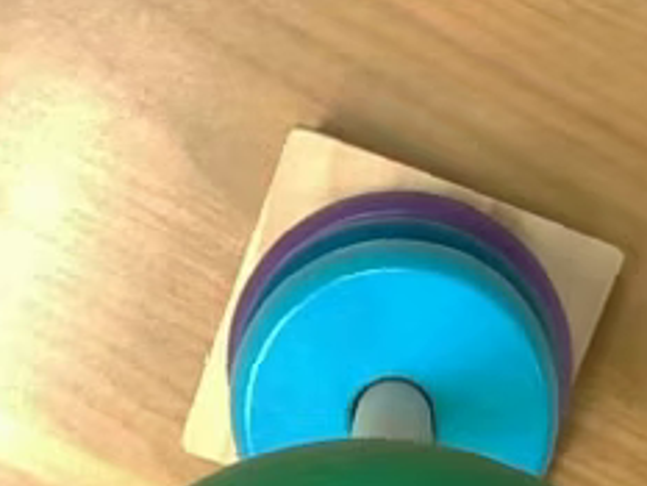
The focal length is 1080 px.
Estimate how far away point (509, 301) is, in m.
0.203
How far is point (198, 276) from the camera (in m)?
0.280
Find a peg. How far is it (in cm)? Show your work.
Location: (392, 412)
Opposite edges: (355, 406), (432, 413)
Size in the image = √((432 − 355)² + (413 − 406)²) = 77 px
Physical size ≈ 1.4 cm
Distance from the camera = focal length × physical size ÷ size in the image = 1080 × 1.4 ÷ 77 = 19.6 cm
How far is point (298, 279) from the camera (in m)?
0.205
